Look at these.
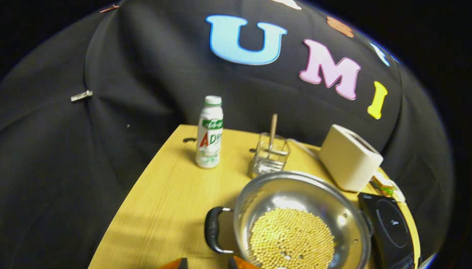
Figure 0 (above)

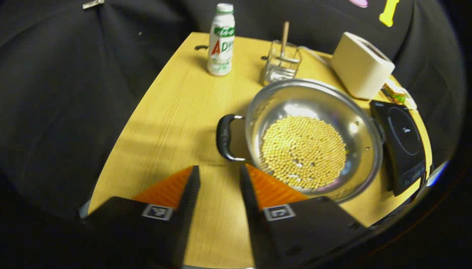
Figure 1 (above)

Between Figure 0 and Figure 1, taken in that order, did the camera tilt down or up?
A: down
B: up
A
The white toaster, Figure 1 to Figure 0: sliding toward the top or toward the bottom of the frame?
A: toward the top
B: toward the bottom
B
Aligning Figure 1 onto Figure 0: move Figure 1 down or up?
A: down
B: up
A
